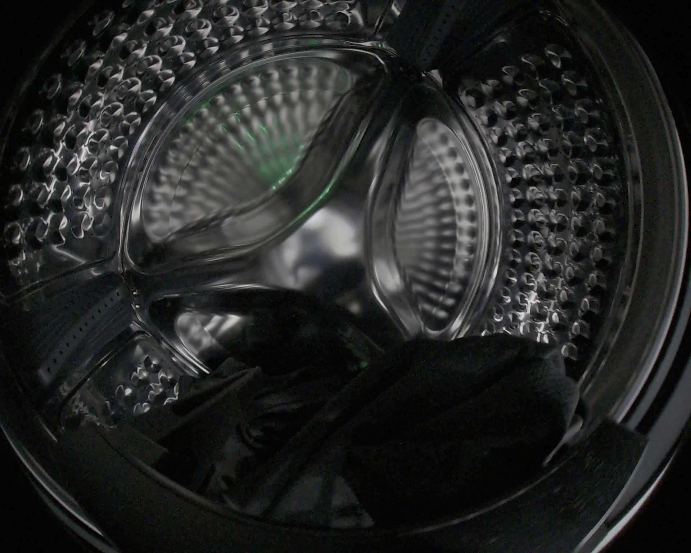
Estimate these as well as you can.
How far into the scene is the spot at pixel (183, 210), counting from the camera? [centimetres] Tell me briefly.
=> In camera coordinates, the spot at pixel (183, 210) has a depth of 14.7 cm.
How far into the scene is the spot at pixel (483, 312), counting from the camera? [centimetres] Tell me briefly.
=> In camera coordinates, the spot at pixel (483, 312) has a depth of 23.2 cm.
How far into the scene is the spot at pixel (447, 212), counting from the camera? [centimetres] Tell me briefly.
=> In camera coordinates, the spot at pixel (447, 212) has a depth of 24.8 cm.
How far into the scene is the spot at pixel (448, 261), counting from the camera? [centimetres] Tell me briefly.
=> In camera coordinates, the spot at pixel (448, 261) has a depth of 26.6 cm.
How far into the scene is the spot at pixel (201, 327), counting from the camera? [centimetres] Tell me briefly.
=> In camera coordinates, the spot at pixel (201, 327) has a depth of 19.3 cm.
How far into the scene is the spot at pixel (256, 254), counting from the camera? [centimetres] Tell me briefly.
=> In camera coordinates, the spot at pixel (256, 254) has a depth of 14.9 cm.
